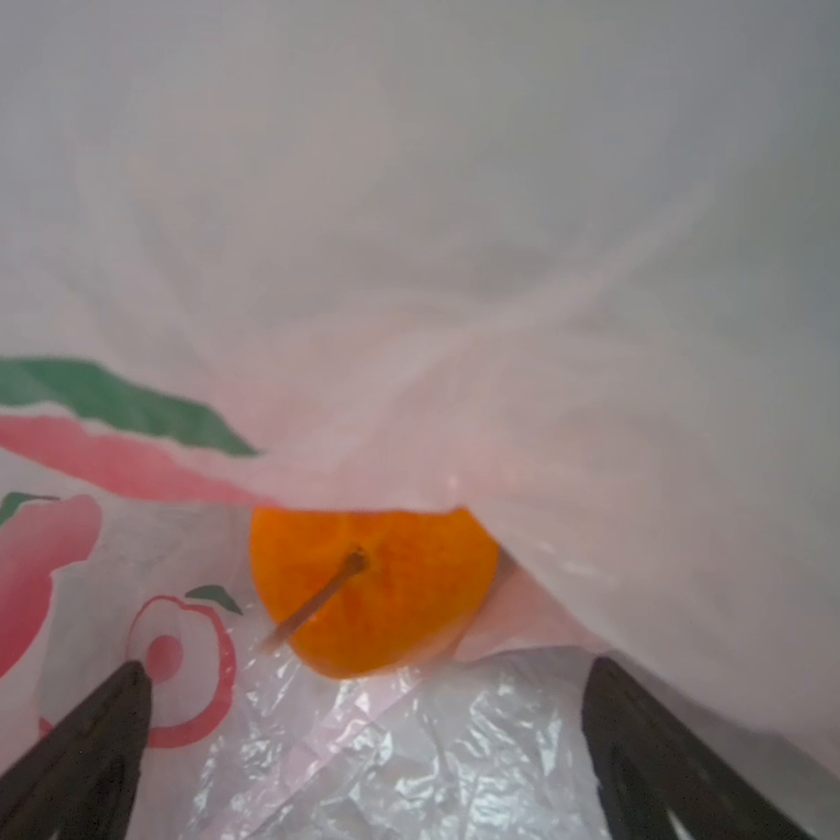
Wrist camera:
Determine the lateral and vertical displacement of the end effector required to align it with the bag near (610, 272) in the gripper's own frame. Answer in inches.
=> Move the gripper 2.7 in right and 2.4 in up.
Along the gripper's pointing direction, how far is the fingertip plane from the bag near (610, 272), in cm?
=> The bag near (610, 272): 7.7 cm.
